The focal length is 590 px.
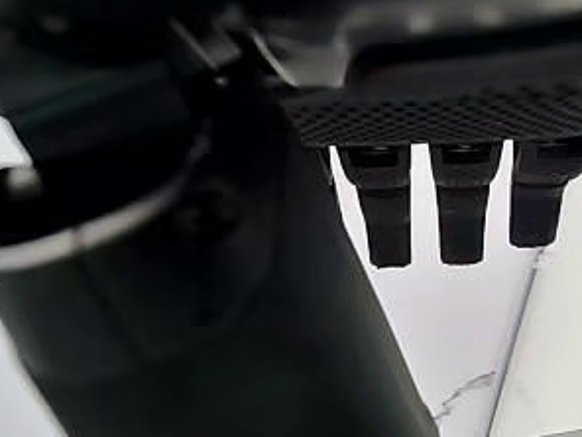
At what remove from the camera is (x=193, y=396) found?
0.178ft

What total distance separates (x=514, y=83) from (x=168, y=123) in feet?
0.11

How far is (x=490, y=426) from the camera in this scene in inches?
19.31

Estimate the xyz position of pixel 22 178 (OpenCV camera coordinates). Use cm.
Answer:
(-2.2, -0.3, 5.7)

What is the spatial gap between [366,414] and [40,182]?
0.118 feet

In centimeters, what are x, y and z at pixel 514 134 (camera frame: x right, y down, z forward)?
(3.1, -1.2, 8.1)

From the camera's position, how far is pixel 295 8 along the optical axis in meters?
0.05

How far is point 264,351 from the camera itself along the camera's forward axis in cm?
5.4

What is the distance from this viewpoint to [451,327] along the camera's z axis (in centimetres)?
53.2

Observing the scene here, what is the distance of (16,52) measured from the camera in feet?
0.18

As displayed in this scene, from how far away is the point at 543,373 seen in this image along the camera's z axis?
46.1 centimetres

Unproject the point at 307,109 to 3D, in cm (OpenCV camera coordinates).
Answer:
(0.2, -1.1, 6.6)

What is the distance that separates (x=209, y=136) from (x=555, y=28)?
3.1cm

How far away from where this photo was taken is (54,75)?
5.4 cm

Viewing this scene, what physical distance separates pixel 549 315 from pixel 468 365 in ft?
0.28

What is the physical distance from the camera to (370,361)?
2.35 inches

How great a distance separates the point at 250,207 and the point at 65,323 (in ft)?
0.06

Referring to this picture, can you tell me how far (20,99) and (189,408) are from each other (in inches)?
1.13
